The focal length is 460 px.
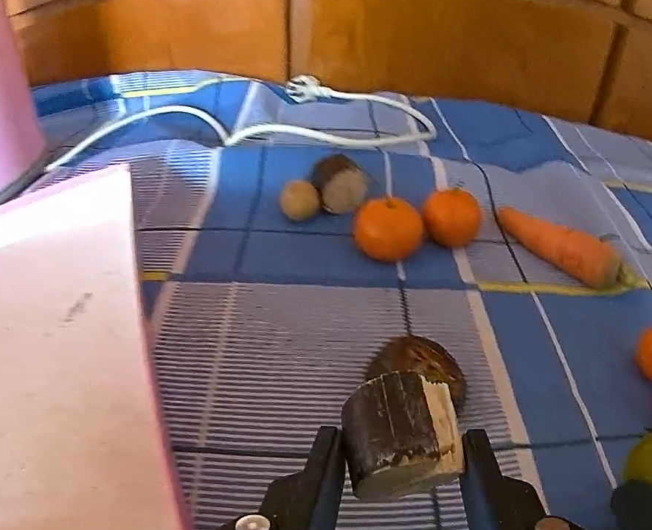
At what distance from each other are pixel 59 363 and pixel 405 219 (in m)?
0.205

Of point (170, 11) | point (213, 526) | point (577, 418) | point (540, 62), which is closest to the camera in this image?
point (213, 526)

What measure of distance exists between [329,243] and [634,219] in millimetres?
262

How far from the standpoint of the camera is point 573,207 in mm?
314

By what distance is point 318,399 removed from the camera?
18.9cm

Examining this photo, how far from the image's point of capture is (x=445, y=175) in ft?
1.105

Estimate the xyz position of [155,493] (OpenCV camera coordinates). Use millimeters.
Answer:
(-68, 83, 149)

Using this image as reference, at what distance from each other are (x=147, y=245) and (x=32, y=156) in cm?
20.4

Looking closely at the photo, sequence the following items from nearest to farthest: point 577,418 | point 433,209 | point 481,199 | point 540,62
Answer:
point 577,418, point 433,209, point 481,199, point 540,62

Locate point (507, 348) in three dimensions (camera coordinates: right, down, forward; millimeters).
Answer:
(91, 41, 213)

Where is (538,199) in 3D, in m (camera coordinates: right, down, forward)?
(0.163, -0.055, 0.325)

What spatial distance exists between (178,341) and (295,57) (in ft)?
1.245

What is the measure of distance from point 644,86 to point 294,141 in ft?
1.550

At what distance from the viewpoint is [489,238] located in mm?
292

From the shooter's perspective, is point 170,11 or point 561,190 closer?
point 561,190

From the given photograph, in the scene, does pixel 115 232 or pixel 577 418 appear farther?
pixel 115 232

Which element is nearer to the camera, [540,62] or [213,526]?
[213,526]

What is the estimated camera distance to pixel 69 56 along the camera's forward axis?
0.449 m

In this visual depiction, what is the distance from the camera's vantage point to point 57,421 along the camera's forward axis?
6.78 inches

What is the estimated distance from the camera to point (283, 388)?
193 mm

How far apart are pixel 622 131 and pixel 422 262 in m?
0.455

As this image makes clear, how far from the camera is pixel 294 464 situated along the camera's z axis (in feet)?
0.537

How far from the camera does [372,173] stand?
335 millimetres
